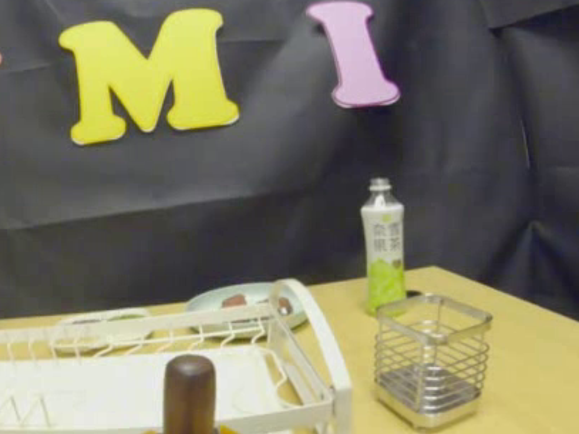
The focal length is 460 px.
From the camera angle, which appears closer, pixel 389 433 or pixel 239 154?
pixel 389 433

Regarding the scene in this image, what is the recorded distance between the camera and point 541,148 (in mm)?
1012

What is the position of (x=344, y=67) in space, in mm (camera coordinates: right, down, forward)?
(133, -370, 947)

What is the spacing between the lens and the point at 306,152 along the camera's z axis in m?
0.933

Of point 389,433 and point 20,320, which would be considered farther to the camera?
point 20,320

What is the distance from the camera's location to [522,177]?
1.061 m

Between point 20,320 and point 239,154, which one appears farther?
point 239,154

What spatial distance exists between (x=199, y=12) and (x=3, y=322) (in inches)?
32.62

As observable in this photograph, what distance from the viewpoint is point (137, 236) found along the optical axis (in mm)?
863

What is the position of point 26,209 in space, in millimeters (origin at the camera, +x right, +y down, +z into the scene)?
(-514, -24, 799)

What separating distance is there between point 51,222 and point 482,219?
0.961m

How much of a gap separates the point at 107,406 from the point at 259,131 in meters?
0.675

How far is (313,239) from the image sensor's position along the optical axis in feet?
3.101

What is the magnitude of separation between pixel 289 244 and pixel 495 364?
1.814ft

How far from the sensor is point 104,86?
834 mm

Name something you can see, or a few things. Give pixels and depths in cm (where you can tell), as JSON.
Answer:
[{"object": "white wire dish rack", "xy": [98, 399]}, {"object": "spoon", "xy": [187, 411]}, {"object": "metal mesh basket", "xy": [430, 363]}, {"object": "pale plate", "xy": [206, 300]}, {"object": "green-labelled bottle", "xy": [383, 245], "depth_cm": 64.1}]

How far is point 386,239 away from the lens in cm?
63.8

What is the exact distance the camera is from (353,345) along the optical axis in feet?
1.830
